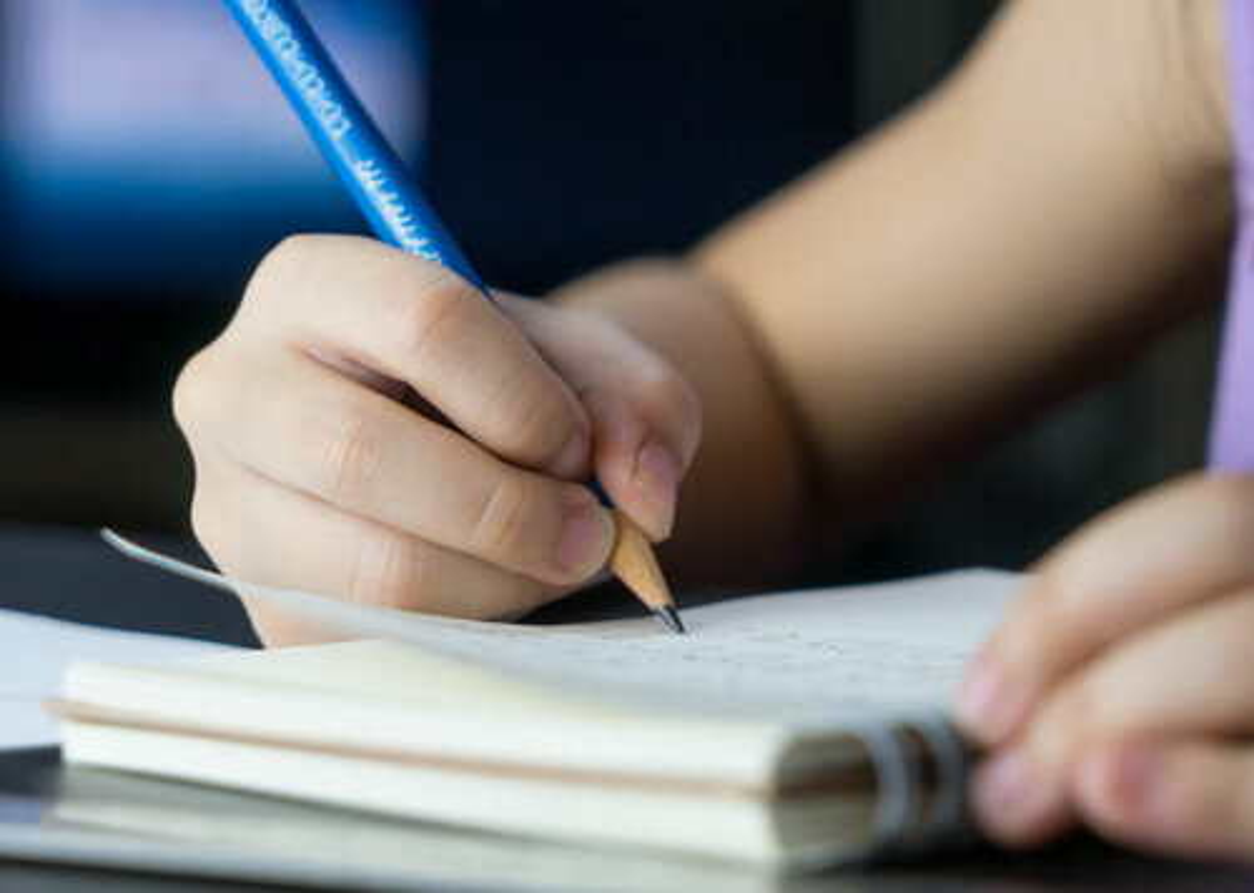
[INFO] depth to the notebook at column 585, row 718: 32.6 cm
[INFO] lens-to-point column 1144, row 665 distance: 31.4 cm
[INFO] closest to lens, point column 294, row 746 or point column 387, row 467: Point column 294, row 746
